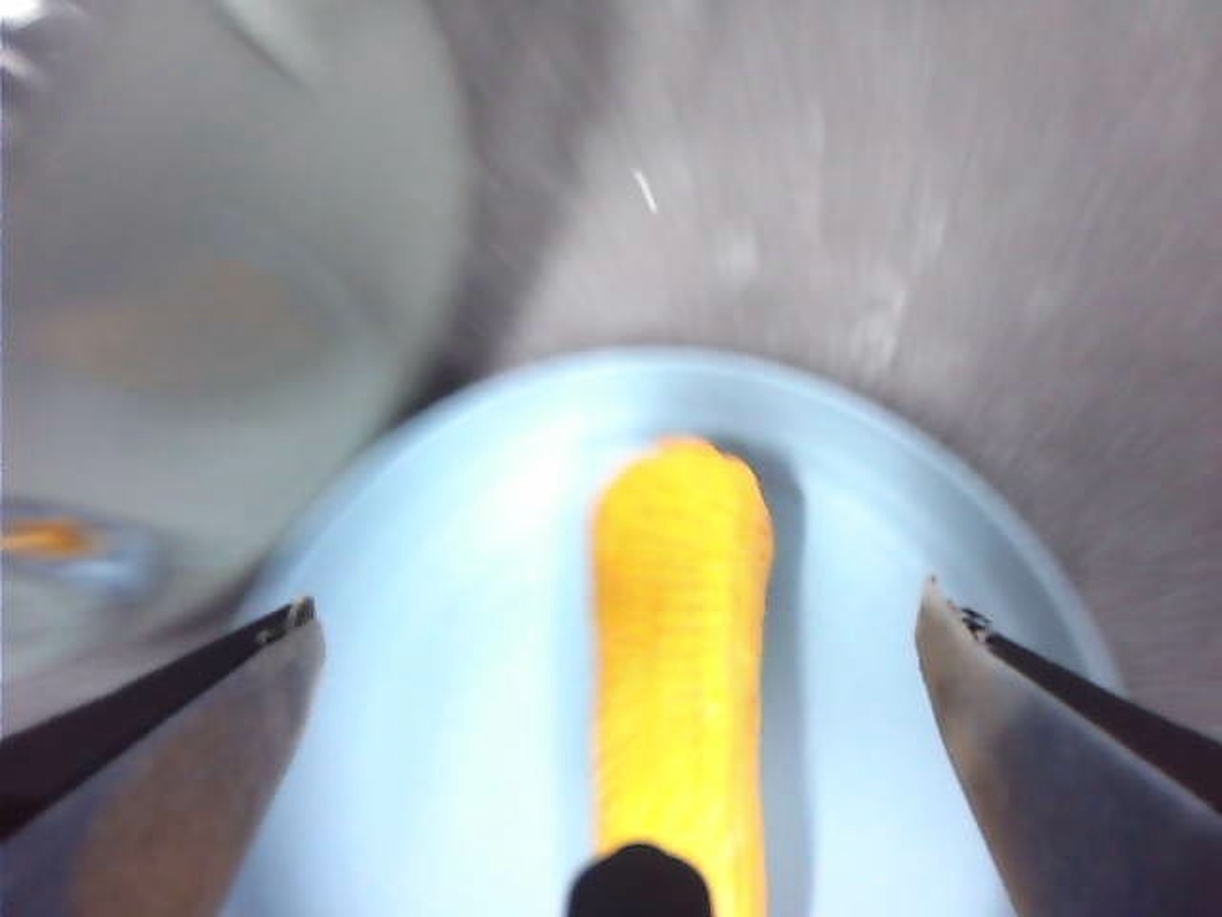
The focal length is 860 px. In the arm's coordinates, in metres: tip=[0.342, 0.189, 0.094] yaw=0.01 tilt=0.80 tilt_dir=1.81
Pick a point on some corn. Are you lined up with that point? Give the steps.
Corn: at (680, 520)
Going straight down, the gripper lands at: (672, 667)
Offset right in the image ≈ 0.003 m
Offset up in the image ≈ 0.030 m
Image right, in the arm's axes = (cos(yaw), sin(yaw)) = (cos(0.01), sin(0.01)) = (1.000, 0.010)
Image up, in the arm's axes = (-sin(yaw), cos(yaw)) = (-0.010, 1.000)
Move = offset right · image right + offset up · image up = 0.003 · (1.000, 0.010) + 0.030 · (-0.010, 1.000) = (0.003, 0.030) m
Target = tip + move = (0.342, 0.189) + (0.003, 0.030) = (0.345, 0.219) m
Distance to move = √(0.003² + 0.030²) = 0.030 m
Lined up (within 0.02 m)? 0.030 ≥ 0.02, so no
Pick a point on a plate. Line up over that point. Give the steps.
Plate: at (451, 835)
Going straight down, the gripper lands at: (672, 667)
Offset right in the image ≈ -0.012 m
Offset up in the image ≈ -0.029 m
Image right, in the arm's axes = (cos(yaw), sin(yaw)) = (cos(0.01), sin(0.01)) = (1.000, 0.010)
Image up, in the arm's axes = (-sin(yaw), cos(yaw)) = (-0.010, 1.000)
Move = offset right · image right + offset up · image up = -0.012 · (1.000, 0.010) + (-0.029) · (-0.010, 1.000) = (-0.012, -0.029) m
Target = tip + move = (0.342, 0.189) + (-0.012, -0.029) = (0.330, 0.160) m
Distance to move = √((-0.012)² + (-0.029)²) = 0.031 m
Lined up already (within 0.02 m)? 0.031 ≥ 0.02, so no
